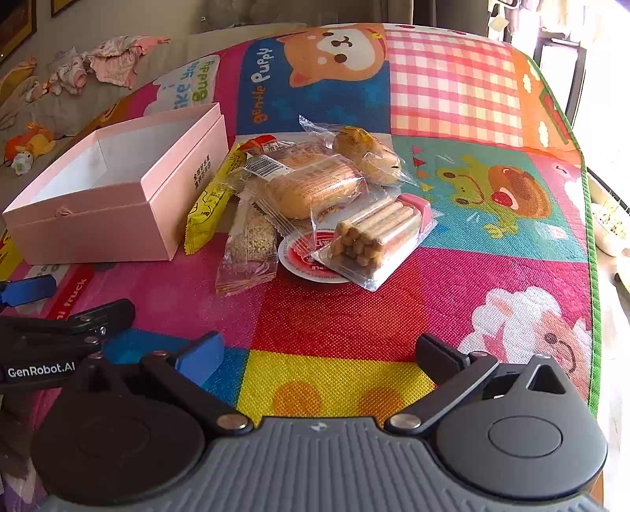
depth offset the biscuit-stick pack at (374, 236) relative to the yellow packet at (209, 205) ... -0.046 meters
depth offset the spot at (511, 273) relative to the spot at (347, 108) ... -0.136 meters
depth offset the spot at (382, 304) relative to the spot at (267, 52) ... -0.151 meters
